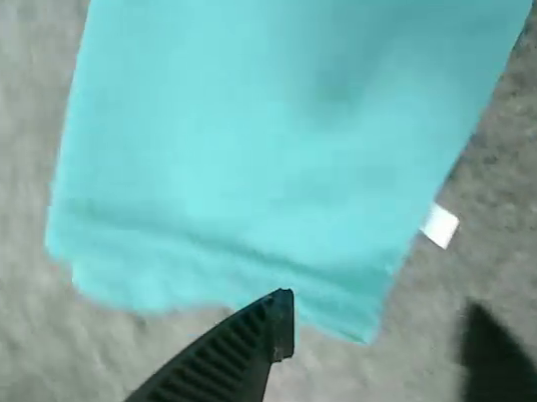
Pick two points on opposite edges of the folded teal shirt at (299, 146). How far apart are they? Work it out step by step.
Real span ~ 16.9 cm
Edges: (66, 115), (451, 167)
Apparent span = sqrt((451 - 66)**2 + (167 - 115)**2) = 388 px
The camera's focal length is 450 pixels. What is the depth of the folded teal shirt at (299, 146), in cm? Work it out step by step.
Distance = focal length * real span / apparent span = 450 * 16.9 / 388 = 19.6 cm
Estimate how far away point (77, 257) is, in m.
0.22
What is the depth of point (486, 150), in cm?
19.4
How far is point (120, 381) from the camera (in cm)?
24.9
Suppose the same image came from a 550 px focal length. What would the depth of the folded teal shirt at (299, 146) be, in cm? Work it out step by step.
Distance = focal length * real span / apparent span = 550 * 16.9 / 388 = 24.0 cm
